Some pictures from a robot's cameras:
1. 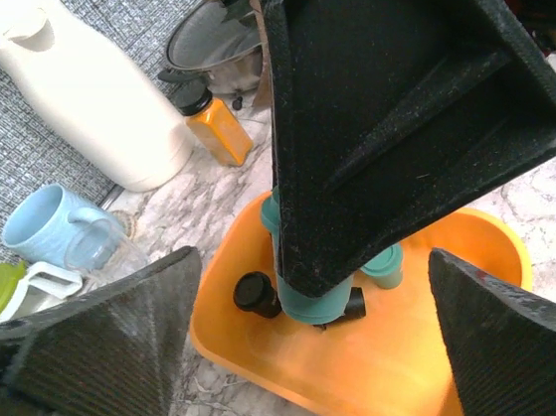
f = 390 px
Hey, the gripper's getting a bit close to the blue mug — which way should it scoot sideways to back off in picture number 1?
right
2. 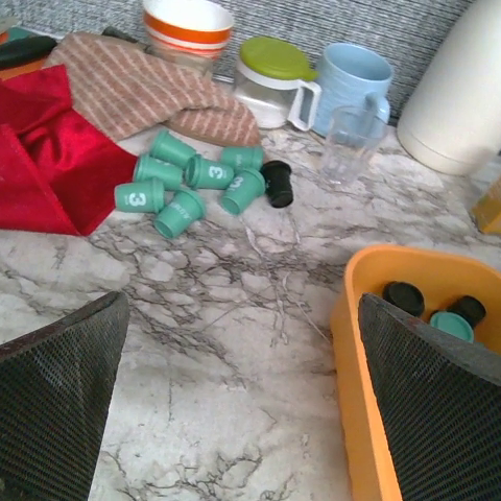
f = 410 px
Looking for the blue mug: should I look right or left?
right
